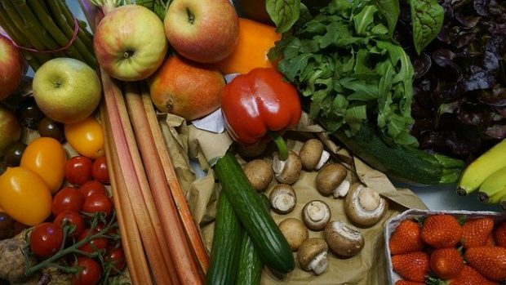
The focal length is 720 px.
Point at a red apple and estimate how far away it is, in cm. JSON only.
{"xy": [130, 42], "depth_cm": 70.6}
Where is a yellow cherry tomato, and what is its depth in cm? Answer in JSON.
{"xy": [46, 161], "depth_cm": 75.6}
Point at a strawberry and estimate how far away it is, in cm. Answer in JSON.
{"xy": [441, 231], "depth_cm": 69.8}
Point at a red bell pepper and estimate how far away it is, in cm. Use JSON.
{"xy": [260, 108], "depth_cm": 72.3}
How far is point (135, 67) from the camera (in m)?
0.723
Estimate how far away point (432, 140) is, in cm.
77.0
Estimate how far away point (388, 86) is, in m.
0.696
